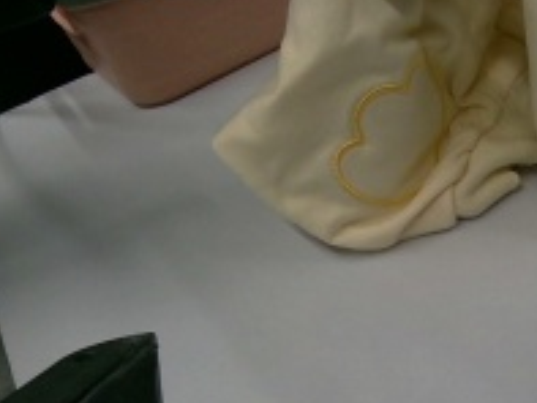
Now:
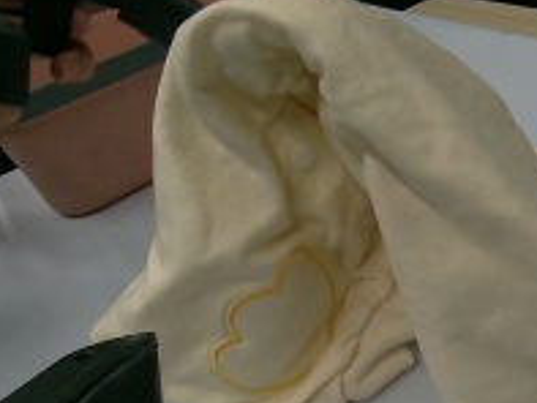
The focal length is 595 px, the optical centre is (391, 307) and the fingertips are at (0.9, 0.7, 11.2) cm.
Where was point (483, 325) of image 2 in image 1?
out of view
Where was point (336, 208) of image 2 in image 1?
[460, 16]
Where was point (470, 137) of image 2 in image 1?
out of view
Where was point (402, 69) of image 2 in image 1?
out of view
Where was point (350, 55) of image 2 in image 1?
out of view
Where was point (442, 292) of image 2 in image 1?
out of view
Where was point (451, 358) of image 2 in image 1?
out of view
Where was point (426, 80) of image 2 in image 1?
out of view
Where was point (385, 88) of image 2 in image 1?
out of view
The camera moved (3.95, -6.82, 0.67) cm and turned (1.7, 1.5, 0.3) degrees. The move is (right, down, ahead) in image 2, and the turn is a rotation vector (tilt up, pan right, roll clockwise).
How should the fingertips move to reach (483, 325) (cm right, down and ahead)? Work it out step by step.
Same point in image 1: out of view, so can't triangulate
Depth: about 19.4 cm
Right of the camera = (x - centre x) * depth / focal length = (483 - 391) * 19.4 / 595 = 3.0 cm
Down from the camera = (y - centre y) * depth / focal length = (325 - 307) * 19.4 / 595 = 0.6 cm
From the fingertips = (right, down, depth) - fingertips = (3.0, 0.6, 19.4) - (0.9, 0.7, 11.2) = (2.1, -0.1, 8.2) cm
Would the fingertips close on that exact spot? no
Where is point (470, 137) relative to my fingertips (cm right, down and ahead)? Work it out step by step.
Same point in image 1: out of view, so can't triangulate
Depth: about 16.8 cm
Right of the camera = (x - centre x) * depth / focal length = (470 - 391) * 16.8 / 595 = 2.2 cm
Down from the camera = (y - centre y) * depth / focal length = (137 - 307) * 16.8 / 595 = -4.8 cm
From the fingertips = (right, down, depth) - fingertips = (2.2, -4.8, 16.8) - (0.9, 0.7, 11.2) = (1.3, -5.5, 5.6) cm
Would the fingertips close on that exact spot? no
